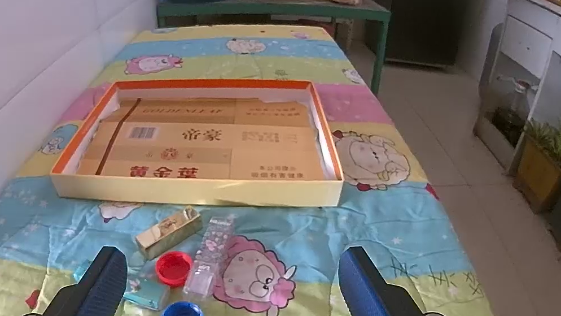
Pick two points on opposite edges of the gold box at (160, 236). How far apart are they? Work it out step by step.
Real size ≈ 6.1 cm
Edges: (140, 250), (198, 213)
Size in the image = √((198 − 140)² + (250 − 213)²) = 69 px
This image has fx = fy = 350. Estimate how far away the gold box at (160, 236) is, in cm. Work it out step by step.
Depth = focal length × real size / size in the image = 350 × 6.1 / 69 = 30.9 cm
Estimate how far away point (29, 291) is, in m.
0.25
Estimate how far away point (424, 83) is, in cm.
187.5
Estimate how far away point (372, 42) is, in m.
2.24
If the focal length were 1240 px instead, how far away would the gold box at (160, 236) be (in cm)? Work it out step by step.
Depth = focal length × real size / size in the image = 1240 × 6.1 / 69 = 109.6 cm
